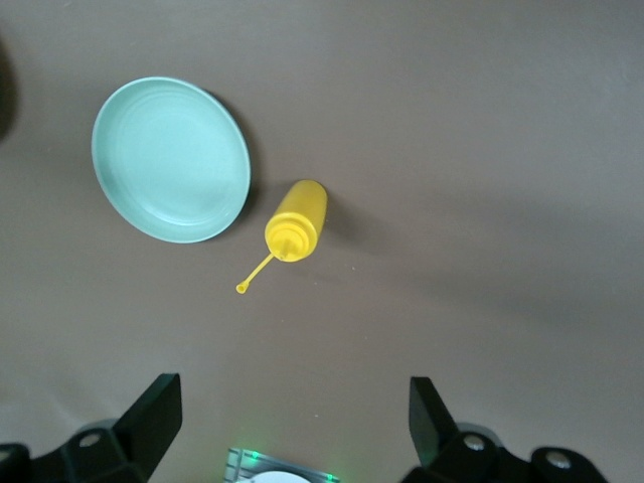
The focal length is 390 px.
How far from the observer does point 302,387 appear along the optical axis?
1.973ft

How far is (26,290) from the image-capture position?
0.60 m

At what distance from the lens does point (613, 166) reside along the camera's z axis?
42.1 centimetres

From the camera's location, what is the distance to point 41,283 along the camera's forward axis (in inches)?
23.45

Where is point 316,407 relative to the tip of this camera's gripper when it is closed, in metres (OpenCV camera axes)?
(-0.002, 0.198, 0.447)

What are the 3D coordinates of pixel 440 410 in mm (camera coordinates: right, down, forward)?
(36, 52, 122)

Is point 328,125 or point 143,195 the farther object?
point 143,195

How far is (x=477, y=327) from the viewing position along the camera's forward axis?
0.52 metres

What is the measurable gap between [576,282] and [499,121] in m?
0.22

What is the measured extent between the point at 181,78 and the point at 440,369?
1.664 feet

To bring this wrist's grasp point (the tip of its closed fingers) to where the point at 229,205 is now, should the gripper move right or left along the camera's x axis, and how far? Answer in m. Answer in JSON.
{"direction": "left", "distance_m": 0.108}

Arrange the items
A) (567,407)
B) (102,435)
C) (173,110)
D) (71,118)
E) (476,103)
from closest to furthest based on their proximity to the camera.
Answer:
(102,435) < (476,103) < (173,110) < (71,118) < (567,407)

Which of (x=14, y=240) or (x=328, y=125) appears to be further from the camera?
(x=14, y=240)

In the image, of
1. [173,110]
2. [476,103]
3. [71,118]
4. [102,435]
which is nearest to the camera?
[102,435]

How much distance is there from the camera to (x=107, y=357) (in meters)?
0.63

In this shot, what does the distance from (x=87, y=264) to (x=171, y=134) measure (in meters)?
0.25

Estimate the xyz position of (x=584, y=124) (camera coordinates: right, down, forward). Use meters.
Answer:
(0.276, -0.126, 0.410)

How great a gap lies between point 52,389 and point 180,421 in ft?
2.31

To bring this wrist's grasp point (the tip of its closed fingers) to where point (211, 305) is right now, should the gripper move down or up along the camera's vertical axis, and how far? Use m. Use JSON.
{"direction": "down", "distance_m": 0.031}

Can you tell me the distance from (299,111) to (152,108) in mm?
177

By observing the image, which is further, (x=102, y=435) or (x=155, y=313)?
(x=155, y=313)

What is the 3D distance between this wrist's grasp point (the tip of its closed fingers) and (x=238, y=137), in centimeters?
34.8

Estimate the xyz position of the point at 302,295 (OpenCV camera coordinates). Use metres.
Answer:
(-0.031, 0.072, 0.538)

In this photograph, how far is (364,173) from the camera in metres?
0.46

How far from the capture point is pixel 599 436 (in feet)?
1.82

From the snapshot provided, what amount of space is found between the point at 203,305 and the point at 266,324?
96mm

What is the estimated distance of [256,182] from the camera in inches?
19.15
